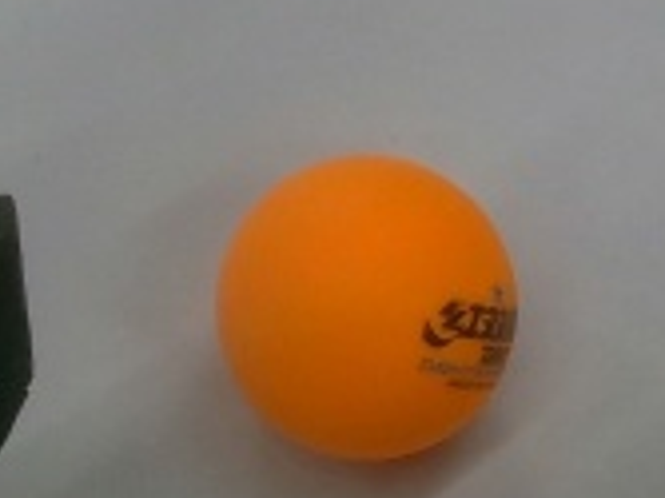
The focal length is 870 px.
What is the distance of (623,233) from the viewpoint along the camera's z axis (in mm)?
150

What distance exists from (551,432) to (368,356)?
0.047m

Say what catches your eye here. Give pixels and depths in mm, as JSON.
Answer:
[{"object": "ball", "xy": [364, 304], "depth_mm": 101}]

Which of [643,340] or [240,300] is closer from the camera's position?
[240,300]

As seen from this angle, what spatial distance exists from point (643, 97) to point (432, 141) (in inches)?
1.67

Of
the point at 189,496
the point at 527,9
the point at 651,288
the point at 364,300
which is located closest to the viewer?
the point at 364,300

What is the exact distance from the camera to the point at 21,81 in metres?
0.153

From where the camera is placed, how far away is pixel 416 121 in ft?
0.514

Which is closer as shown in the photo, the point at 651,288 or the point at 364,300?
the point at 364,300

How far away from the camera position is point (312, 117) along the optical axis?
155 millimetres

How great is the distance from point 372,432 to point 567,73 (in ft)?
0.293

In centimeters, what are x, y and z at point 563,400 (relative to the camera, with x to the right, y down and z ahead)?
(3.6, 2.3, 13.7)

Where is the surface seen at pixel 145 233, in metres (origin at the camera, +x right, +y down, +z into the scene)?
(-0.031, -0.003, 0.143)

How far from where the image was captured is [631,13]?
0.172 metres

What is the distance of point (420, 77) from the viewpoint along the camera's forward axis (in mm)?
161

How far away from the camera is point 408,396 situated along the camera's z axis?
10.3 cm

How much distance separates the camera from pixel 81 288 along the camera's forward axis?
13.8 cm

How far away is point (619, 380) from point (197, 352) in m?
0.066
